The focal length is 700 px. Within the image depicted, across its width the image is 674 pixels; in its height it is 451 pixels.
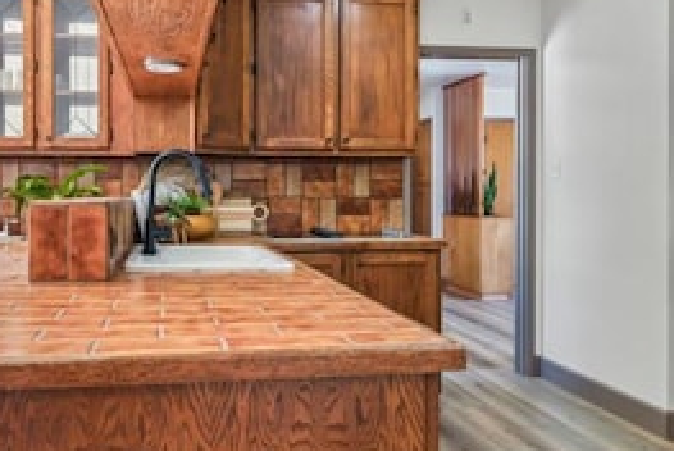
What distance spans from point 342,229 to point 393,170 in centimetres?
50

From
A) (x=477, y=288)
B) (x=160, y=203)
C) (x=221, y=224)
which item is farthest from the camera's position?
(x=477, y=288)

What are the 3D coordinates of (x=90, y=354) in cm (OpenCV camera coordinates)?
(-32, 17, 90)

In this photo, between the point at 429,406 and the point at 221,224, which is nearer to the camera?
the point at 429,406

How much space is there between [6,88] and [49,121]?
30 cm

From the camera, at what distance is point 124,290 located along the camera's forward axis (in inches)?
55.8

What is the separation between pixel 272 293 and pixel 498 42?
3.52 metres

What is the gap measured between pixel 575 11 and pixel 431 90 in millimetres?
4183

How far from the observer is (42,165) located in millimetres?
3932

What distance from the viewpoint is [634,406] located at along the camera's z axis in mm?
3689

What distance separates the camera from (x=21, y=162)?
12.8ft

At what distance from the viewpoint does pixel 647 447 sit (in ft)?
11.0

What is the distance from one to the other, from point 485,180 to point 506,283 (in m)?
1.13

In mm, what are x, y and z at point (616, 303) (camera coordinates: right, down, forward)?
(1432, 394, 3839)

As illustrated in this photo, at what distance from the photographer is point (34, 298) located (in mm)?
1308

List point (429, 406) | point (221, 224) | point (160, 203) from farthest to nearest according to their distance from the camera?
1. point (221, 224)
2. point (160, 203)
3. point (429, 406)

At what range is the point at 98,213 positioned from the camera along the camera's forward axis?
1.54 metres

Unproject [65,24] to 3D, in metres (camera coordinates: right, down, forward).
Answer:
(-1.51, -1.12, 3.70)

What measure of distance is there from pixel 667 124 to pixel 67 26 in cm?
311

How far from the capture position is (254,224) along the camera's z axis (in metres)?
4.21

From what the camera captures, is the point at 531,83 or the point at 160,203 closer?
the point at 160,203

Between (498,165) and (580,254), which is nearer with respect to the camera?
(580,254)

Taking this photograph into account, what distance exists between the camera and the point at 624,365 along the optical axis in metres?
3.78
